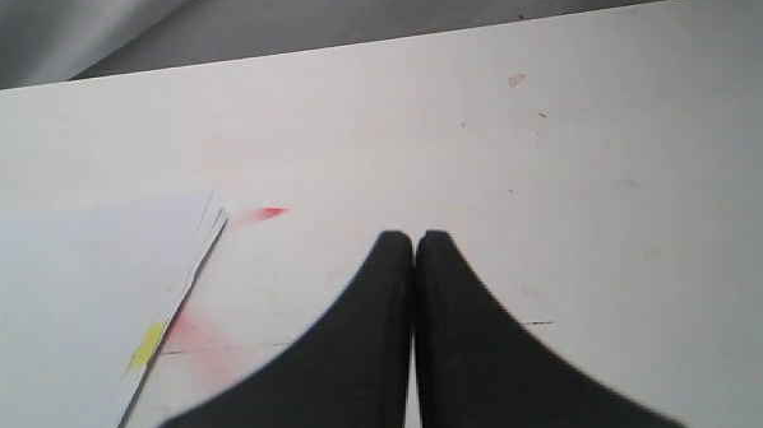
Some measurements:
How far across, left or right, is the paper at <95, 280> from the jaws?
0.202 m left.
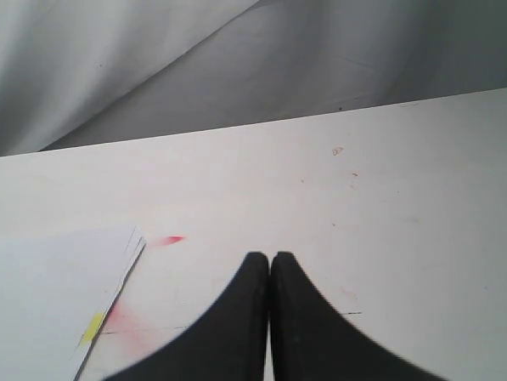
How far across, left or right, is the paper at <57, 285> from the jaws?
0.202 m left.
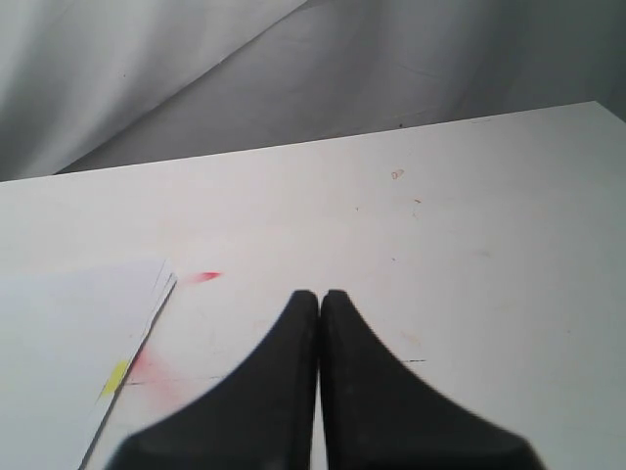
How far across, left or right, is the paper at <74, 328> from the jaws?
0.203 m left.
